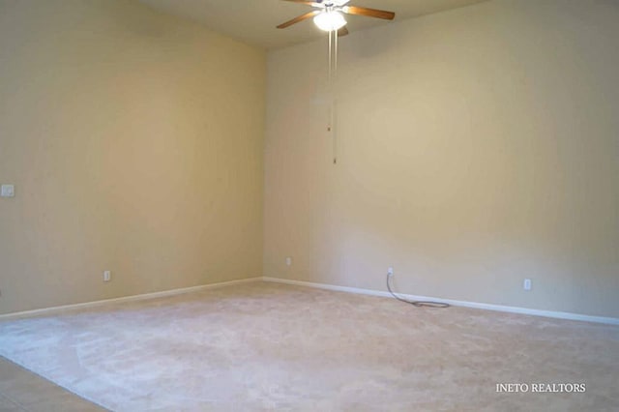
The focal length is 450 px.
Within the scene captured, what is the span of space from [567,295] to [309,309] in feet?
8.81

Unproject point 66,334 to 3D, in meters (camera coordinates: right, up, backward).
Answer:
(-2.04, -1.07, -3.75)

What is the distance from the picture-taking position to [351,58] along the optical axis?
6.14 metres

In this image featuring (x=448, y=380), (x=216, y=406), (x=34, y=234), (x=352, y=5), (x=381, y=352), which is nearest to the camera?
(x=216, y=406)

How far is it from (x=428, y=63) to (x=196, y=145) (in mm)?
3146

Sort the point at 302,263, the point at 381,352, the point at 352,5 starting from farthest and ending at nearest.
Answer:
the point at 302,263
the point at 352,5
the point at 381,352

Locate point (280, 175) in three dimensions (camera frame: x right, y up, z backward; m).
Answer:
(-0.43, 0.46, -6.79)

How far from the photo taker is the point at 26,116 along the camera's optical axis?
171 inches

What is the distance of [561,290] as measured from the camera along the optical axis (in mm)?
4672

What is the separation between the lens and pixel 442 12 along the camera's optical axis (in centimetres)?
539

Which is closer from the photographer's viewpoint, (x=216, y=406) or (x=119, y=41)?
(x=216, y=406)

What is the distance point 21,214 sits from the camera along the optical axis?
4.30 meters

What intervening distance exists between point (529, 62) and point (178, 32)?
4.18m

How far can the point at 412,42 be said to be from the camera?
5629 millimetres

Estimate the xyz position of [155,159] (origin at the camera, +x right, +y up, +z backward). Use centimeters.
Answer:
(-187, 57, -544)

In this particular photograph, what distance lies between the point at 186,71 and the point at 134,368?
399 centimetres

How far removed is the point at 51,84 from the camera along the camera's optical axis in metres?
4.50

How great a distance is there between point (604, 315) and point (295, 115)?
4.53 m

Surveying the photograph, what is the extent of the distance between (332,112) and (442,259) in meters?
2.51

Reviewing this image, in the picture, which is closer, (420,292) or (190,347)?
(190,347)

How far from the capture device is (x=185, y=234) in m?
5.79

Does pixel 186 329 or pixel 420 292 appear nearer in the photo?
pixel 186 329

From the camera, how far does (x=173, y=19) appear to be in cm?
560
